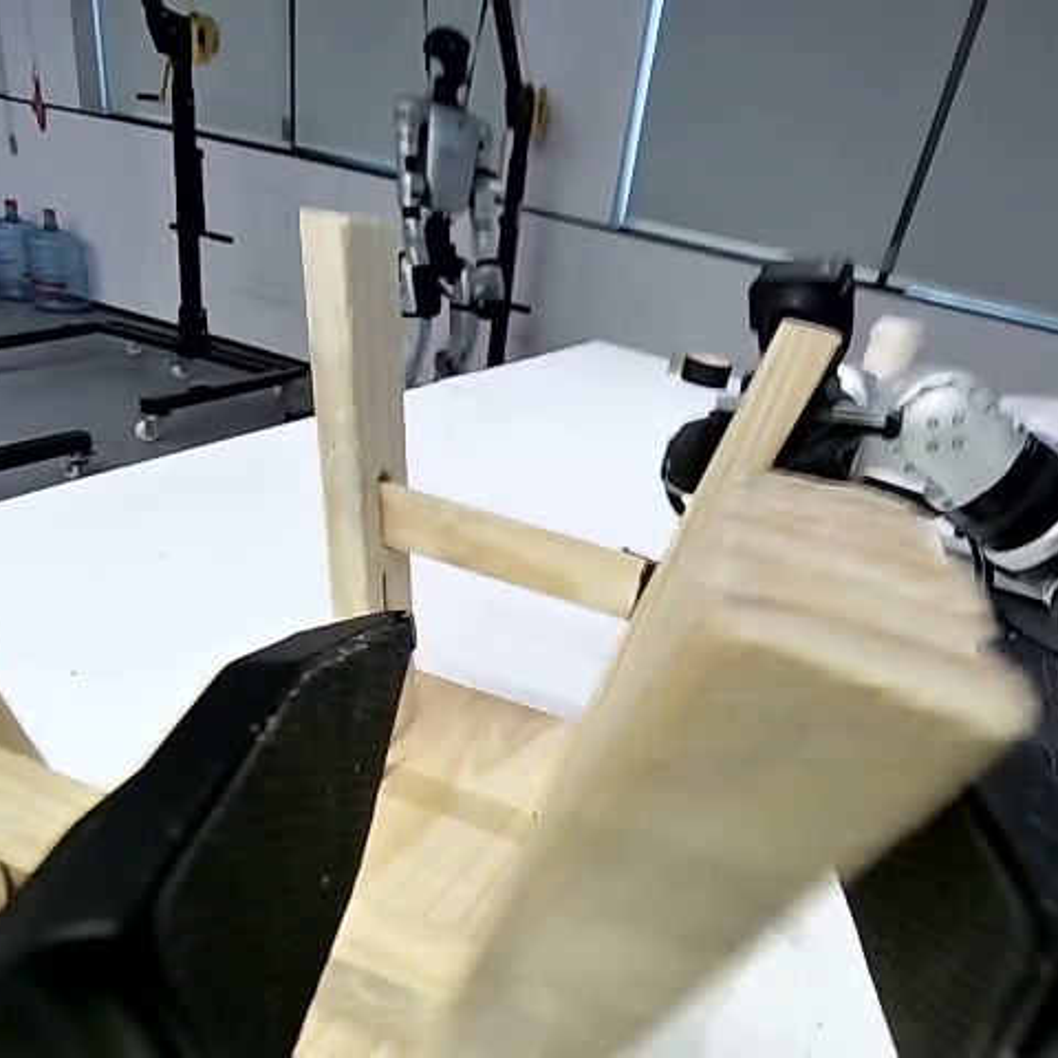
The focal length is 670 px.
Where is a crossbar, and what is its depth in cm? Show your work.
Location: (508, 552)
Opposite edges: (500, 580), (517, 521)
Apparent size = √((517 − 500)² + (580 − 521)²) = 61 px
Physical size ≈ 2.5 cm
Distance from the camera = focal length × physical size / apparent size = 670 × 2.5 / 61 = 27.5 cm
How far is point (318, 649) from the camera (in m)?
0.07
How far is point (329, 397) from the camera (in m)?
0.23
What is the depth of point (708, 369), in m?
1.22
